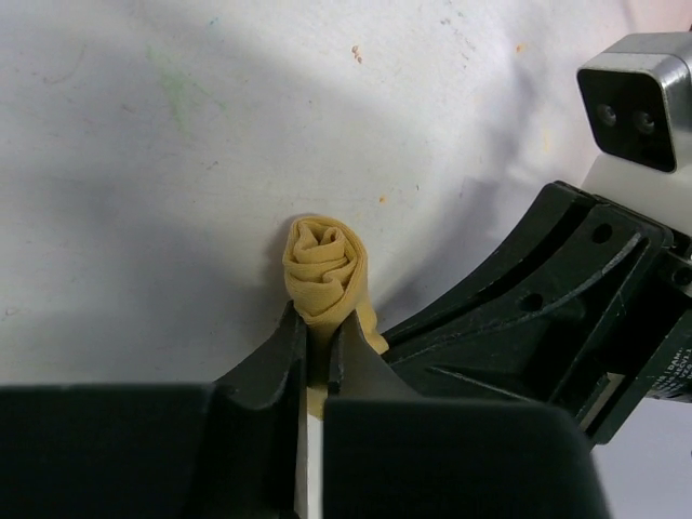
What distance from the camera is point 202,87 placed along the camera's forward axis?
113mm

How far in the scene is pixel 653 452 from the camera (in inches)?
23.20

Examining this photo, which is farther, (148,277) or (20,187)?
(148,277)

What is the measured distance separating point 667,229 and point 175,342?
0.167 meters

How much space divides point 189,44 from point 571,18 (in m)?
0.219

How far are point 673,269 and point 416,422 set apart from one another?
149 millimetres

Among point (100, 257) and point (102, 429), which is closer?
point (102, 429)

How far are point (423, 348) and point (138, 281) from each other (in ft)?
0.333

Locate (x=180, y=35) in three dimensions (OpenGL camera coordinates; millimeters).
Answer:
(-41, 57, -105)

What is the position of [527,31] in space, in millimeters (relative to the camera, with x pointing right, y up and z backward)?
(90, 113, -205)

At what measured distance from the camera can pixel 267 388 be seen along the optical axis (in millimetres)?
76

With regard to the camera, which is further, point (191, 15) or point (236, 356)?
point (236, 356)

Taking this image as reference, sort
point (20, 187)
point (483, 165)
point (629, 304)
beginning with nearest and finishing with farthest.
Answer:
point (20, 187), point (629, 304), point (483, 165)

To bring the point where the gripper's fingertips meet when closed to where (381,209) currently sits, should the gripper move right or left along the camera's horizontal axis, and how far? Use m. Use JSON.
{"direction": "right", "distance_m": 0.021}

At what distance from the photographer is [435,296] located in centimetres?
22.8

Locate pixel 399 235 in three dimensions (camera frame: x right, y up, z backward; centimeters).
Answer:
(2.5, 1.2, -19.0)

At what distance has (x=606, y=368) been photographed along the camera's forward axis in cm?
15.1

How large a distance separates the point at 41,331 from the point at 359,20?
132 millimetres

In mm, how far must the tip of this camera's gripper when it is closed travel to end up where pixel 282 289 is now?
19

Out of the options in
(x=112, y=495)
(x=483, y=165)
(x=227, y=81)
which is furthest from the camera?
(x=483, y=165)

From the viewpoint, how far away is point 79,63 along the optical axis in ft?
0.307

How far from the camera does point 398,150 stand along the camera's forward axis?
0.172 metres

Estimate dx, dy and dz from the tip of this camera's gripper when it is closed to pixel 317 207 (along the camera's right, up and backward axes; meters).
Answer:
(-0.004, 0.038, -0.004)

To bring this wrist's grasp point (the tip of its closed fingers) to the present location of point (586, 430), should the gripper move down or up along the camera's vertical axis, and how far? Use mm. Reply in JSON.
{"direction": "down", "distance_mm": 47}

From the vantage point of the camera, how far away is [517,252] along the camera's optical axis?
16.9cm

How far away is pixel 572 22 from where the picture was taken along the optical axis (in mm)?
231

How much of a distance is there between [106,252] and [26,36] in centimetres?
5.0
